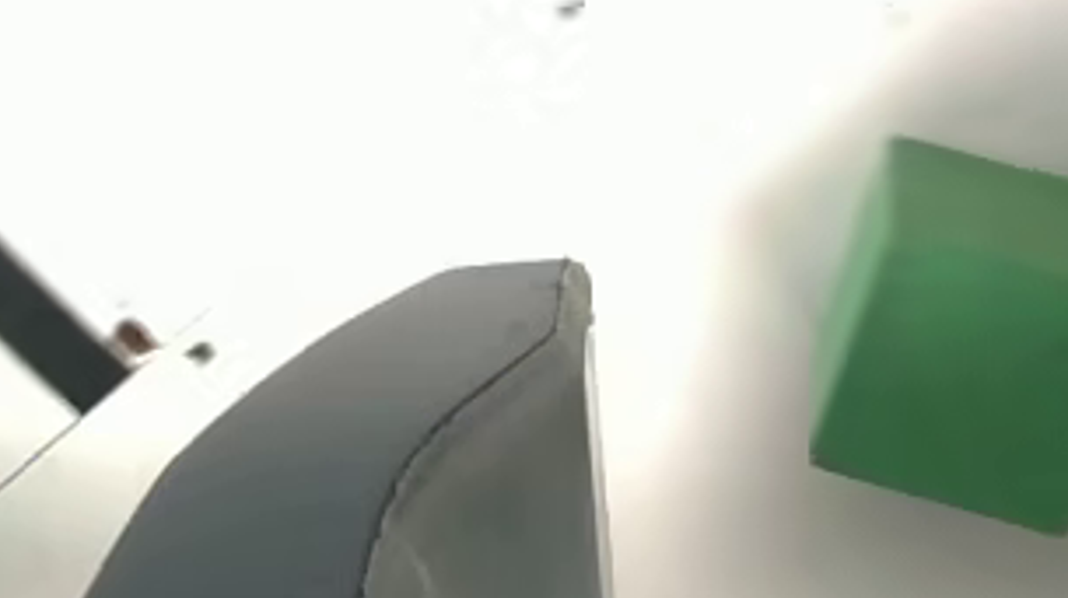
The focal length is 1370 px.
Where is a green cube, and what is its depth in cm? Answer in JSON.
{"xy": [996, 330], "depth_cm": 18.3}
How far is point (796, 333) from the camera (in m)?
0.235
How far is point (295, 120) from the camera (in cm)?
23.6
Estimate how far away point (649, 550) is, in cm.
26.5
